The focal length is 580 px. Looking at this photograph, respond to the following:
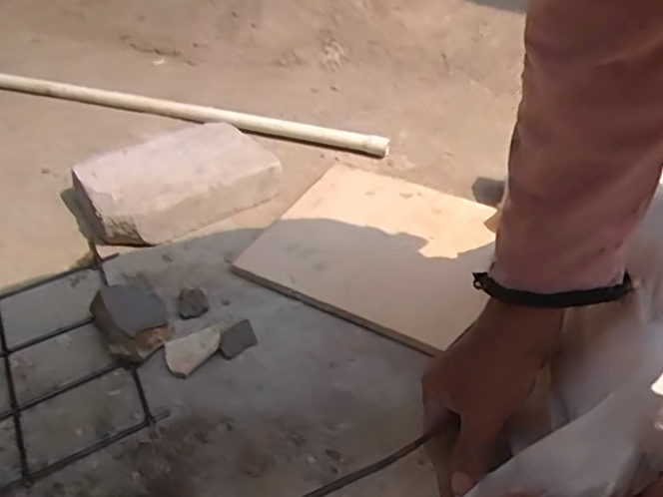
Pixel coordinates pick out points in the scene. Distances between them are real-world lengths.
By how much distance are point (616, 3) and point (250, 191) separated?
2.600 feet

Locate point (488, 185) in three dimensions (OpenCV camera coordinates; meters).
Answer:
(0.304, -0.123, 1.122)

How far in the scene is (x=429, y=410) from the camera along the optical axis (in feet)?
1.267

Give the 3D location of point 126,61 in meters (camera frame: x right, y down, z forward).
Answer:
(-0.549, -0.501, 1.552)

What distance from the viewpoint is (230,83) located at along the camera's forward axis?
149.4 cm

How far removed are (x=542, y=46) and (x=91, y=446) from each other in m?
0.613

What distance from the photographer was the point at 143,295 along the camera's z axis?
2.726 feet

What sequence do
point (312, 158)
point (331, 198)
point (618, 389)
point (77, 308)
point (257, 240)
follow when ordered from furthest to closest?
point (312, 158), point (331, 198), point (257, 240), point (77, 308), point (618, 389)

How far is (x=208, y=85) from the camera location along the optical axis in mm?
1473

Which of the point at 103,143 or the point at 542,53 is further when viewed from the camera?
the point at 103,143

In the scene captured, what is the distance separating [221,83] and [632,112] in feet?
4.271

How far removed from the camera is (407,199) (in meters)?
1.040

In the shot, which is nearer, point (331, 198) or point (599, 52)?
point (599, 52)

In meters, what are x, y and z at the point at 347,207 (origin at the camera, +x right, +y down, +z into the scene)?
(0.029, -0.073, 1.021)

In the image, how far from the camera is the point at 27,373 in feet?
2.404

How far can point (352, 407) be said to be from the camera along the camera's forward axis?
0.709 meters

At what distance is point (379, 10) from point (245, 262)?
1193 millimetres

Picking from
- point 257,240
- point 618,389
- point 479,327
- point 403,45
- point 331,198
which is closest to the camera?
point 618,389

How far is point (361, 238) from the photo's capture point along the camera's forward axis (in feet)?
3.126

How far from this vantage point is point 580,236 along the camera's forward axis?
337 mm

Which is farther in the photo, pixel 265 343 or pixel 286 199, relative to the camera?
pixel 286 199

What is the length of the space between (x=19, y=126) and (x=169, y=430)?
2.890 ft

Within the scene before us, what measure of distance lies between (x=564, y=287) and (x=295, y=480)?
42.0 cm
